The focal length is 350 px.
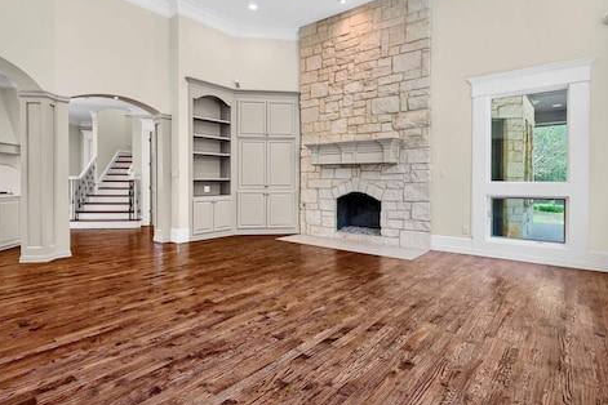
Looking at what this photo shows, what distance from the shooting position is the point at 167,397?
69.0 inches

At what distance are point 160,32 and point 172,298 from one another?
4447mm

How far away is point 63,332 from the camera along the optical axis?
2.49m

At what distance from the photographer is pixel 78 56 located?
457 centimetres

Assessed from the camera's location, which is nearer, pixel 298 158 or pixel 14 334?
pixel 14 334

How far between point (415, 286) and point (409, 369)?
5.10 feet

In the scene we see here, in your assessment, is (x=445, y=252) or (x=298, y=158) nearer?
(x=445, y=252)

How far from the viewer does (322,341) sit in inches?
91.8

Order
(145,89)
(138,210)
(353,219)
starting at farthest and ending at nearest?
(138,210) > (353,219) > (145,89)

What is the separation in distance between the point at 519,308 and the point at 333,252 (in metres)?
2.56

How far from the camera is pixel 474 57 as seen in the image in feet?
15.4

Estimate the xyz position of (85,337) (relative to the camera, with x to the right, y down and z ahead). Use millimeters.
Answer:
(-1452, 889, 2405)

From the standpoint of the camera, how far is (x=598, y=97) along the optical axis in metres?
3.89

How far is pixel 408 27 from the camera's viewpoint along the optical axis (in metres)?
5.15

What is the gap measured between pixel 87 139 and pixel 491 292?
42.1 ft

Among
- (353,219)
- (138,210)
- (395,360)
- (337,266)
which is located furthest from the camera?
(138,210)

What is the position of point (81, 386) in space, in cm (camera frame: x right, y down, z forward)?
(-112, 92, 185)

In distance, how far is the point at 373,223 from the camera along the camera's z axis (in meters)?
6.16

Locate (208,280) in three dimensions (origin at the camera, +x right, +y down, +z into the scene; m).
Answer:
(-0.99, 0.80, 3.69)

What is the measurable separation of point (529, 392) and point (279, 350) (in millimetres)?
1336

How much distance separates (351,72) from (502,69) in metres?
2.30

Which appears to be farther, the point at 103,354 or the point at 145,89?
the point at 145,89

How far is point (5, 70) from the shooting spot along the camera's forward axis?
3911 mm
